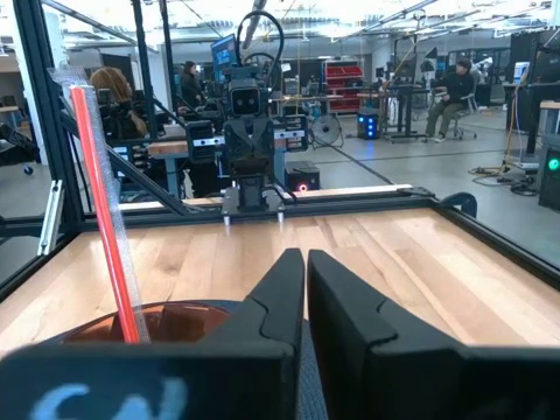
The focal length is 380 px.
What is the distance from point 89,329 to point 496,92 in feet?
16.53

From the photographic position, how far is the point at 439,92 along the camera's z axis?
4.21 meters

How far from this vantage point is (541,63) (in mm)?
2987

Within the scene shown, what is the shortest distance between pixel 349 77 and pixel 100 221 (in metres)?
4.43

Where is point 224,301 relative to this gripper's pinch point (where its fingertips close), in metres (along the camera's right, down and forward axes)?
(-0.071, 0.087, 0.323)

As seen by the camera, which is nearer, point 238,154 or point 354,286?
point 354,286

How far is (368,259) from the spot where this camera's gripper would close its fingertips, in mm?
427

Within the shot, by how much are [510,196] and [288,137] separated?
2750 millimetres

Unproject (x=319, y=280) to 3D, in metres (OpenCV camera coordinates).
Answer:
(0.009, 0.017, 0.090)

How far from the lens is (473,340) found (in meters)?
0.35

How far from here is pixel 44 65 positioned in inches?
23.86

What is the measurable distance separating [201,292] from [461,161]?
11.873ft

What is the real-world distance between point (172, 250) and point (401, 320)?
21.79 inches

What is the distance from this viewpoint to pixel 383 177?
3.14 metres

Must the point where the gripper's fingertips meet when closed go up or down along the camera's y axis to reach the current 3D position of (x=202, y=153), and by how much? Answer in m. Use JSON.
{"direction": "up", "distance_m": 0.113}

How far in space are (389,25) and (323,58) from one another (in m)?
0.81

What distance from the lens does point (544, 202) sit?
2.63m

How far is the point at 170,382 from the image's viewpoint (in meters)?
0.03

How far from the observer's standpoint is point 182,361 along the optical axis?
3.3 cm

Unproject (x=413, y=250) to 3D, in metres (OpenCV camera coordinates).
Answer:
(0.188, 0.057, 0.538)

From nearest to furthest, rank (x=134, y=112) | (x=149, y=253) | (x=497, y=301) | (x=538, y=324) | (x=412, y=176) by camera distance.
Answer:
1. (x=538, y=324)
2. (x=497, y=301)
3. (x=149, y=253)
4. (x=134, y=112)
5. (x=412, y=176)

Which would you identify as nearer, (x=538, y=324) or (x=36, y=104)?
(x=538, y=324)

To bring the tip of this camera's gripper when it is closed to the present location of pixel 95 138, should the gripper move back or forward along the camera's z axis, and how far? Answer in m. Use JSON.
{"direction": "forward", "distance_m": 0.041}

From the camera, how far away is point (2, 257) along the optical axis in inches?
87.43

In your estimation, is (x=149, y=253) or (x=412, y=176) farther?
(x=412, y=176)

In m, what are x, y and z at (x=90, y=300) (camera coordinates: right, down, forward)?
(-0.233, 0.111, 0.455)

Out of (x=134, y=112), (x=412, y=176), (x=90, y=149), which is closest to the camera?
(x=90, y=149)
